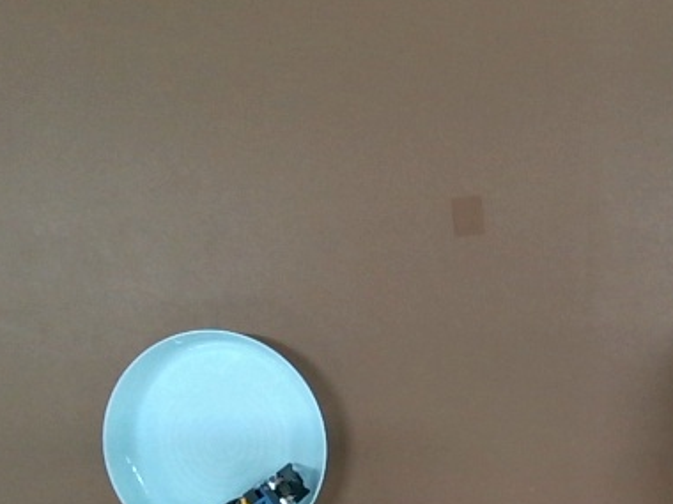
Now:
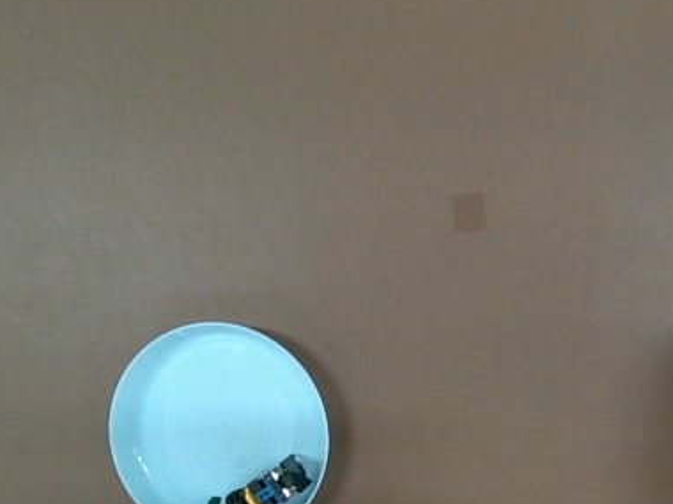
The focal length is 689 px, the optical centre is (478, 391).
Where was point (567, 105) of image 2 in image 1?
[566, 107]
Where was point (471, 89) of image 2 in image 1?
[469, 91]
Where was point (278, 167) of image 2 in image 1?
[274, 172]
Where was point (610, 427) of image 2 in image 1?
[613, 432]
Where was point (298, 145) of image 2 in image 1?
[294, 150]
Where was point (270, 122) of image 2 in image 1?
[265, 127]
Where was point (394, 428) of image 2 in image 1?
[393, 436]
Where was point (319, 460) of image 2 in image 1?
[317, 469]
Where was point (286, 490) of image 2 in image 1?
[283, 500]
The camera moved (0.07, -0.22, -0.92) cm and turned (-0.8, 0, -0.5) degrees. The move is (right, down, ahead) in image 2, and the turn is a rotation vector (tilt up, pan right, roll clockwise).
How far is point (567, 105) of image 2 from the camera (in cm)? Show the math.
Match in image 1: (566, 107)
Lens distortion: small
Without the rotation = (566, 107) rotated by (0.8, 0, 0.5) degrees = (569, 96)
Shift in y = 96 − 105 = -9 px, too small to triangulate
Depth by eye ≈ 52.1 cm
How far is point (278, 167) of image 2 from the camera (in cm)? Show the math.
Match in image 1: (274, 172)
Lens distortion: small
Without the rotation = (274, 172) rotated by (0.8, 0, 0.5) degrees = (275, 160)
Shift in y = 160 − 167 = -7 px, too small to triangulate
Depth by eye ≈ 54.4 cm
